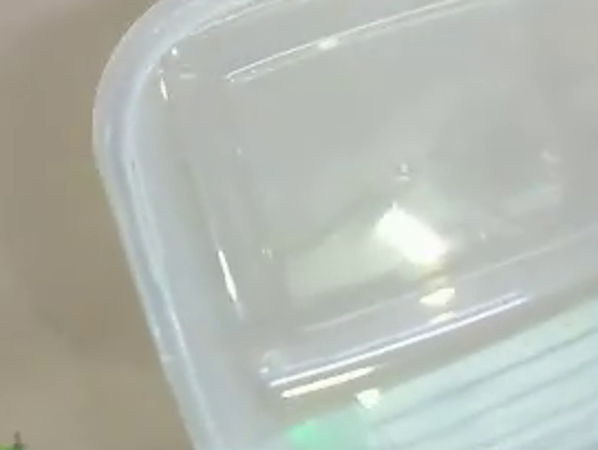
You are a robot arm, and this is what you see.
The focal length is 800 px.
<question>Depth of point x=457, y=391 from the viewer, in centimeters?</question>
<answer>36.9</answer>
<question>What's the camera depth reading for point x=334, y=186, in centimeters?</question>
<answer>31.8</answer>
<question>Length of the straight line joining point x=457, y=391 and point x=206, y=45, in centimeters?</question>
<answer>19.9</answer>
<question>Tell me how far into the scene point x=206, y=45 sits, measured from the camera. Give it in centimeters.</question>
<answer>28.3</answer>
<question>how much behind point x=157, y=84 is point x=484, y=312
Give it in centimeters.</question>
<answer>8.0</answer>
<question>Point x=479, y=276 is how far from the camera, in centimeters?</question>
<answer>35.5</answer>
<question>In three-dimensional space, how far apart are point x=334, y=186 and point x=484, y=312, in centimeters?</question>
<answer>10.1</answer>
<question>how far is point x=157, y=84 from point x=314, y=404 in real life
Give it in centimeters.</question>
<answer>16.0</answer>
